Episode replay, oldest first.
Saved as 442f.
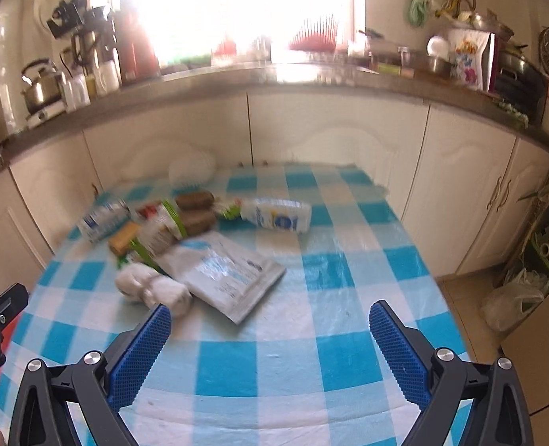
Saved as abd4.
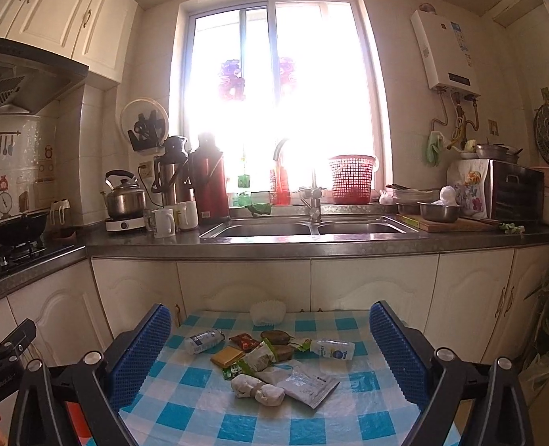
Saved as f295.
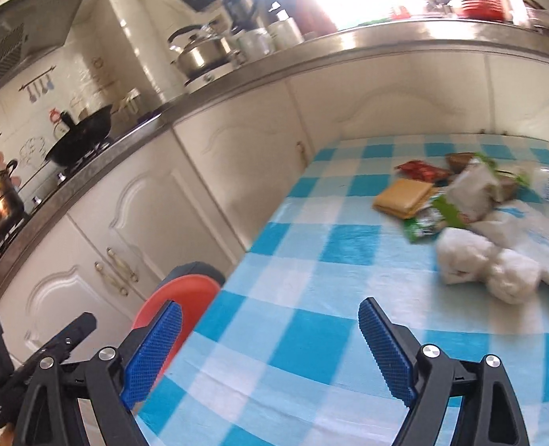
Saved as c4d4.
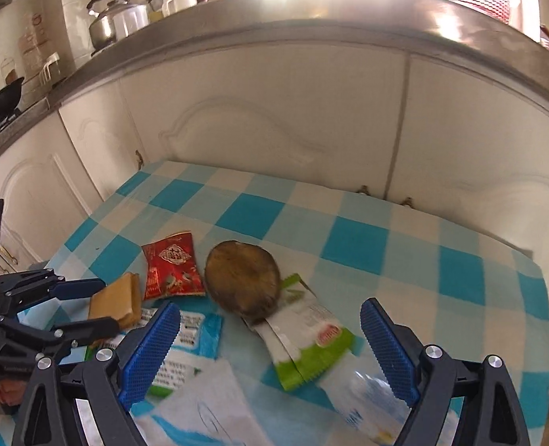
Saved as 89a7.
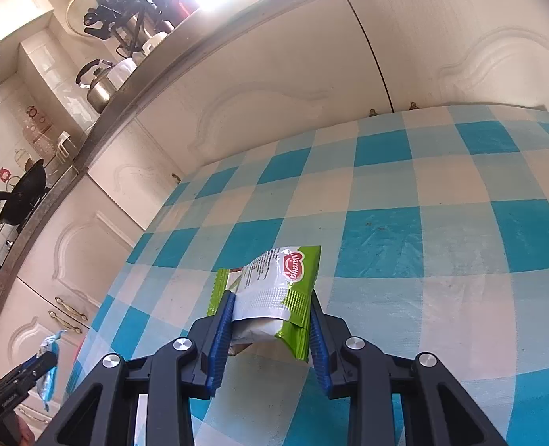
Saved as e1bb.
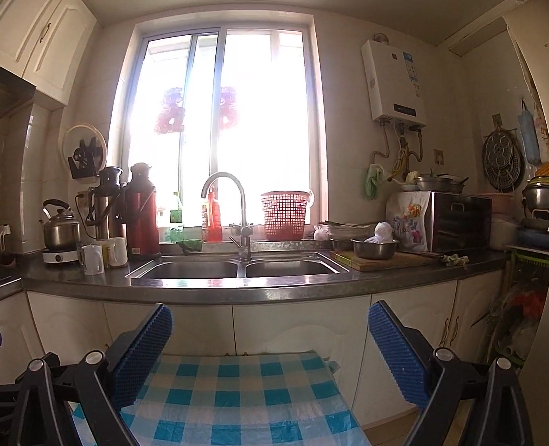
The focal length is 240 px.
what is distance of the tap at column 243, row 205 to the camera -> 39.1 in
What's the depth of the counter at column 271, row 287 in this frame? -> 23.6 in
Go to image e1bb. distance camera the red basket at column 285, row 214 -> 42.9 in
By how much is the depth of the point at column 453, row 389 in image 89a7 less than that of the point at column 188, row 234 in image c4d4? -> 7.4 in
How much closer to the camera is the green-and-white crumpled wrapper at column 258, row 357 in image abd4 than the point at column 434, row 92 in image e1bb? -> 32.1 in
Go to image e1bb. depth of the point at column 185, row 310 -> 23.6 in
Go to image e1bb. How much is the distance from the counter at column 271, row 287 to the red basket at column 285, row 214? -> 20.9 in
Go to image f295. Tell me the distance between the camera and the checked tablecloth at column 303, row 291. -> 8.6 in
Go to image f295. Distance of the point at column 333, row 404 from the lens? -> 5.0 in
